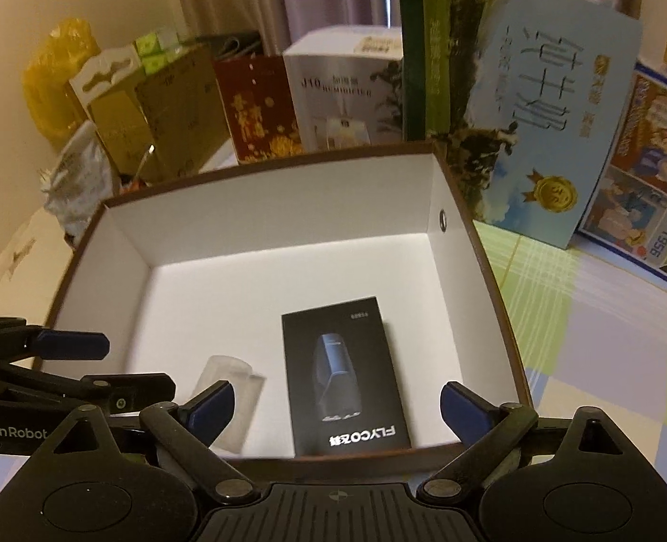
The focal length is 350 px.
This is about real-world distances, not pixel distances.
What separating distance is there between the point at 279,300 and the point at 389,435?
0.18 meters

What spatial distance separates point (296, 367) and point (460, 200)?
0.575 feet

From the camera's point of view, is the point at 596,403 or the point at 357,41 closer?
the point at 596,403

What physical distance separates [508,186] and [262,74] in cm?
30.7

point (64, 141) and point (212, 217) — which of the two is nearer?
point (212, 217)

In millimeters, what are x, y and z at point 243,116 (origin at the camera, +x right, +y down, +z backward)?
(-118, -205, -429)

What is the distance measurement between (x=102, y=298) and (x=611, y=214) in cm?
55.5

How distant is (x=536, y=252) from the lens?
350mm

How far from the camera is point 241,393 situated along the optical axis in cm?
28.6

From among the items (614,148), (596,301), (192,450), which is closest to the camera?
(192,450)

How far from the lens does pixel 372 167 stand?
12.25 inches

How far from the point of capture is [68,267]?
0.26m

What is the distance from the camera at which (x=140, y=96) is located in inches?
32.14

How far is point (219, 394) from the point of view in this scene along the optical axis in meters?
0.11

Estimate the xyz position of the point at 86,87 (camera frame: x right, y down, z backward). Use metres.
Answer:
(-0.891, -0.692, -0.936)

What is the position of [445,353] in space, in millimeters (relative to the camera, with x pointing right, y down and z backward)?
(98, 70, -293)

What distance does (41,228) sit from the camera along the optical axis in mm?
1063

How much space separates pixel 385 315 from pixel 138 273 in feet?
0.95

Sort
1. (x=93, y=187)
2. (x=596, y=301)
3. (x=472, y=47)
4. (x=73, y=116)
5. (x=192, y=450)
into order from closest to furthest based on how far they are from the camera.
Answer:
(x=192, y=450)
(x=472, y=47)
(x=596, y=301)
(x=93, y=187)
(x=73, y=116)

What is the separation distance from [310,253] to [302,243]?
0.048ft

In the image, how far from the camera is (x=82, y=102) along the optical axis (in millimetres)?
927

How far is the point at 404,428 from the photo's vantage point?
21.7 centimetres

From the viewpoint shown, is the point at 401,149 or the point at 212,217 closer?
the point at 401,149
